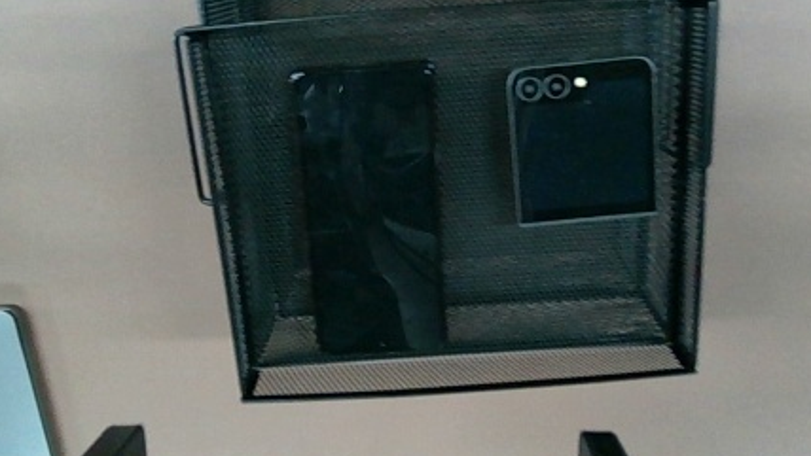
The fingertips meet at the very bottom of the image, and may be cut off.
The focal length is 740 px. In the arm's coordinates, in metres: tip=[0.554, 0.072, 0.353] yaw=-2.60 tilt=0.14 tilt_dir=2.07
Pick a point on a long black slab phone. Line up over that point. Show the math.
Long black slab phone: pixel (368, 209)
Going straight down, the gripper lands at: (394, 192)
Error right in the picture ≈ -0.014 m
Error up in the picture ≈ -0.009 m
Picture right, in the arm's axes = (cos(yaw), sin(yaw)) = (cos(-2.60), sin(-2.60)) = (-0.857, -0.516)
Picture up, in the arm's axes = (-sin(yaw), cos(yaw)) = (0.516, -0.857)
Move = error right × picture right + error up × picture up = -0.014 × (-0.857, -0.516) + (-0.009) × (0.516, -0.857) = (0.007, 0.015) m
New position = tip + move = (0.554, 0.072) + (0.007, 0.015) = (0.561, 0.087) m
Length of the move = √(0.007² + 0.015²) = 0.017 m
Lined up before moving (within 0.02 m)? 0.017 < 0.02, so yes
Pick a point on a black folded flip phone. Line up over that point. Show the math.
Black folded flip phone: pixel (582, 142)
Going straight down, the gripper lands at: (394, 192)
Error right in the picture ≈ 0.093 m
Error up in the picture ≈ 0.025 m
Picture right, in the arm's axes = (cos(yaw), sin(yaw)) = (cos(-2.60), sin(-2.60)) = (-0.857, -0.516)
Picture up, in the arm's axes = (-sin(yaw), cos(yaw)) = (0.516, -0.857)
Move = error right × picture right + error up × picture up = 0.093 × (-0.857, -0.516) + 0.025 × (0.516, -0.857) = (-0.067, -0.069) m
New position = tip + move = (0.554, 0.072) + (-0.067, -0.069) = (0.487, 0.003) m
Length of the move = √((-0.067)² + (-0.069)²) = 0.096 m
Lined up before moving (within 0.02 m)? 0.096 ≥ 0.02, so no
